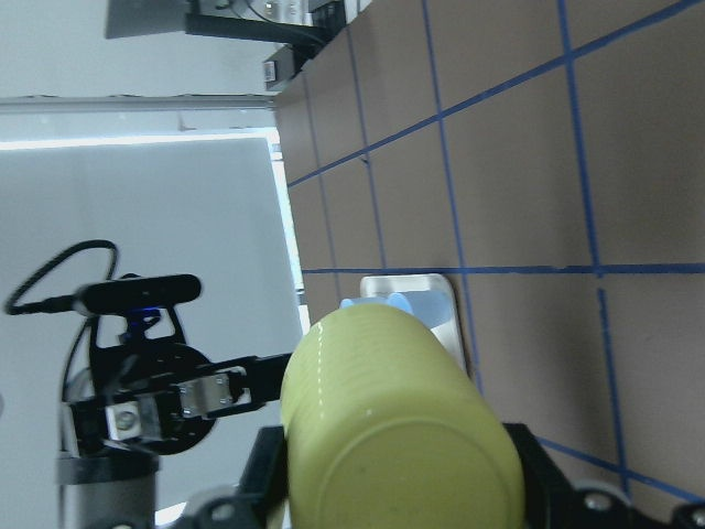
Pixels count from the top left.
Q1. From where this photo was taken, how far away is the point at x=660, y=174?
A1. I'd estimate 548 millimeters.

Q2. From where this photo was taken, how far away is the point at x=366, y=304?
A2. I'd estimate 193 millimeters.

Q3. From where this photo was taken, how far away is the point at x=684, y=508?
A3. I'd estimate 104 millimeters.

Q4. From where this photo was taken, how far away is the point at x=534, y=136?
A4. I'd estimate 682 millimeters.

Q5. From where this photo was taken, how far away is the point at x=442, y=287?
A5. I'd estimate 886 millimeters.

